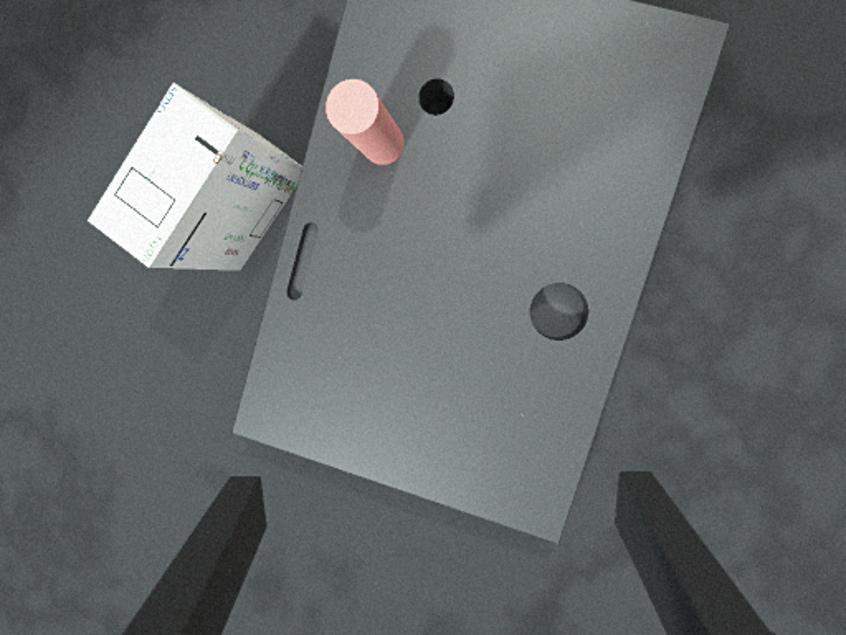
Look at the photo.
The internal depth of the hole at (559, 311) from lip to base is 1.2 centimeters.
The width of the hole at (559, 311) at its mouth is 1.8 centimeters.
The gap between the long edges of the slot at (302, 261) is 0.5 centimeters.
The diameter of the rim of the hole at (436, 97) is 1.1 centimeters.
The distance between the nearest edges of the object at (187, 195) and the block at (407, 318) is 0.6 centimeters.
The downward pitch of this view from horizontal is 82°.
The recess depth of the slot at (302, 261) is 0.4 centimeters.
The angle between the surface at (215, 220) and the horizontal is 90°.
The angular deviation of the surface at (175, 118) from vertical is 90°.
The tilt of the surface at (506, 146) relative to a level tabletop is 0°.
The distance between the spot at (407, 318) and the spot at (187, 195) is 7.4 centimeters.
